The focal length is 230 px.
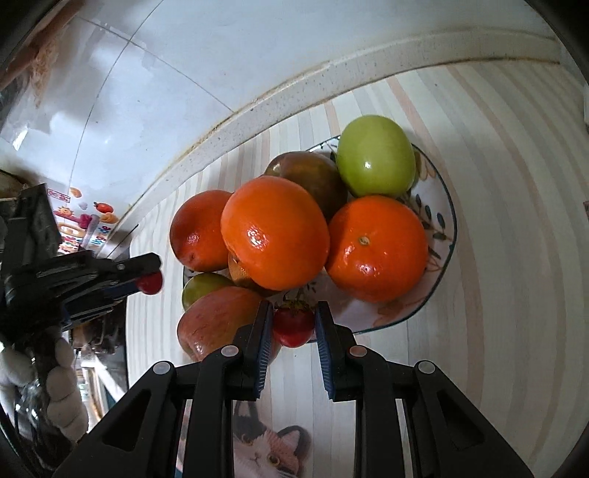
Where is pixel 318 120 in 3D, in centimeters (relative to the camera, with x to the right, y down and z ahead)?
(3.0, -15.4, 23.8)

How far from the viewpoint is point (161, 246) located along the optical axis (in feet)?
1.24

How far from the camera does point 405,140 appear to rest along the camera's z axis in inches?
4.60

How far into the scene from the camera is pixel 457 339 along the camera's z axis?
4.60 inches

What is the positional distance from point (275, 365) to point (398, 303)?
0.13 meters

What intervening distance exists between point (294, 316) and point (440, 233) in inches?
4.10

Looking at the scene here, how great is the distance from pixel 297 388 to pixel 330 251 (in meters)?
0.13

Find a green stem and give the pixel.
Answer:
[297, 303]

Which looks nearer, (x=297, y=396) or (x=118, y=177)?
(x=297, y=396)

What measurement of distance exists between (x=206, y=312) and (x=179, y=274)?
0.23m

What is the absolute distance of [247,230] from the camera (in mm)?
104

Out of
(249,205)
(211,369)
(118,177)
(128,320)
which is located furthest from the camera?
(128,320)

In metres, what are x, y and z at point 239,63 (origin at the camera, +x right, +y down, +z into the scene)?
(-0.063, -0.216, 0.192)

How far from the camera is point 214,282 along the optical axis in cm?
19.2

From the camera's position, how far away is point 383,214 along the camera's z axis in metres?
0.11

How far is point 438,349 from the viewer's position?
0.12 m

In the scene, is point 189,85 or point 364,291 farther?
point 189,85

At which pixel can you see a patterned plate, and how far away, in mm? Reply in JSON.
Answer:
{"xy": [443, 217], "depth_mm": 122}

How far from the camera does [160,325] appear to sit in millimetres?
322
